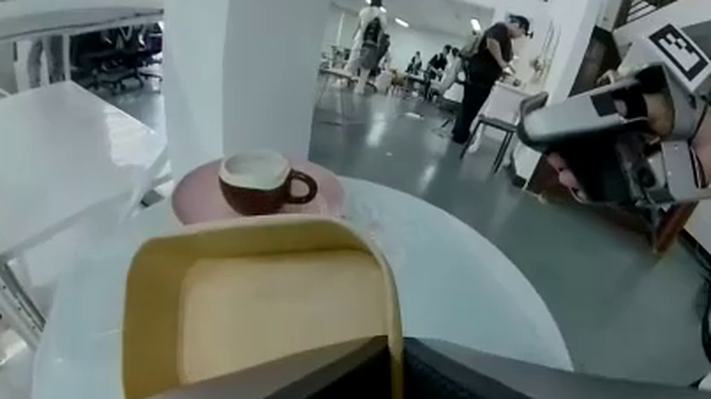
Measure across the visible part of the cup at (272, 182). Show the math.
Physical size ≈ 12.8 cm
Opposite edges: (219, 182), (314, 182)
Size in pixels = 314 − 219 = 95 px
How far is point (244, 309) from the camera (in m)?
0.14
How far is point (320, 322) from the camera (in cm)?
12.9
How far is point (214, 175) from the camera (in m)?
0.37
